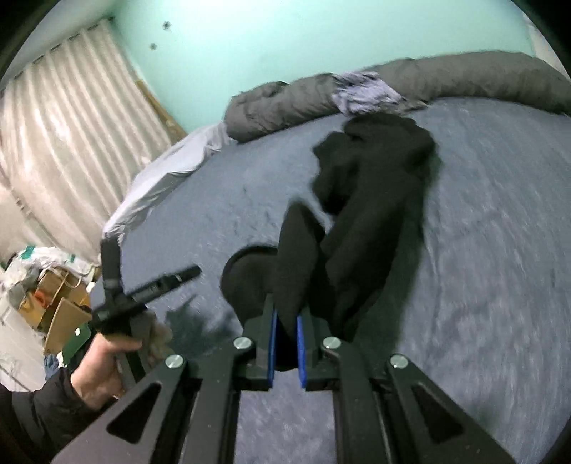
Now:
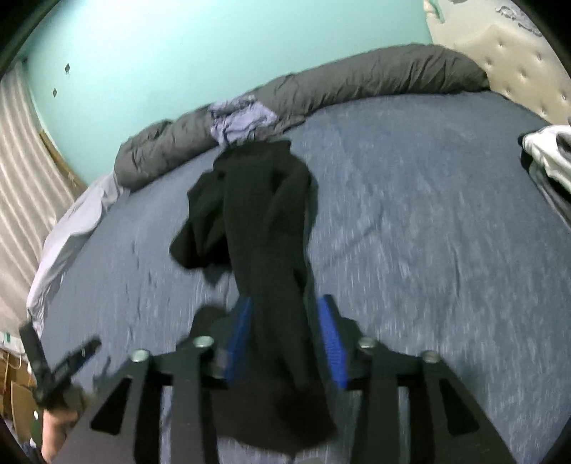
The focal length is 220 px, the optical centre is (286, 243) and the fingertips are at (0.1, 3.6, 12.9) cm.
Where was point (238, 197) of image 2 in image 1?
[377, 157]
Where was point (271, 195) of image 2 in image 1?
[409, 163]
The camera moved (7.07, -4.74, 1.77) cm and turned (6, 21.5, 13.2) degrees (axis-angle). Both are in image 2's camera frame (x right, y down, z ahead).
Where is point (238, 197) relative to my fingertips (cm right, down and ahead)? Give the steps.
Match in image 1: (377, 157)
Lens distortion: too large to triangulate
Depth by eye ≈ 28.2 cm
Right of the camera ≈ -6.5 cm
Down from the camera ≈ -6.1 cm
Offset = (right, down, depth) - fingertips = (-6.5, -6.1, 28.2) - (0.1, 3.6, 12.9) = (-6.6, -9.7, 15.3) cm
Between the fingers? no
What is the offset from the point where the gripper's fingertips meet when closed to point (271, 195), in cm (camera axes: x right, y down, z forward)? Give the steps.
Match in image 1: (409, 163)
Lens distortion: too large to triangulate
Depth by eye ≈ 29.7 cm
Right of the camera = (x - centre x) · depth / focal length = (271 - 286) · 29.7 / 220 = -2.0 cm
Down from the camera = (y - centre y) · depth / focal length = (195 - 243) · 29.7 / 220 = -6.5 cm
Offset = (right, down, depth) - fingertips = (-2.0, -6.5, 29.7) - (0.1, 3.6, 12.9) = (-2.1, -10.1, 16.8) cm
Between the fingers? no
